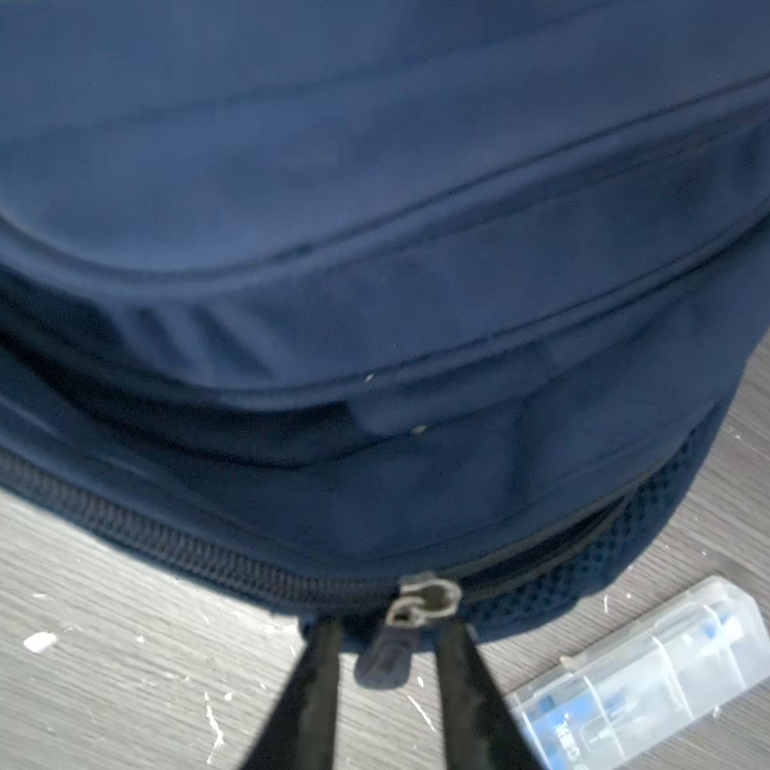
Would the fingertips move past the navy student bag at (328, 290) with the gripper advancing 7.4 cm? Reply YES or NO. YES
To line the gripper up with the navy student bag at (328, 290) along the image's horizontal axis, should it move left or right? left
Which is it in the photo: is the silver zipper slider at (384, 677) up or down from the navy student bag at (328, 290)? down
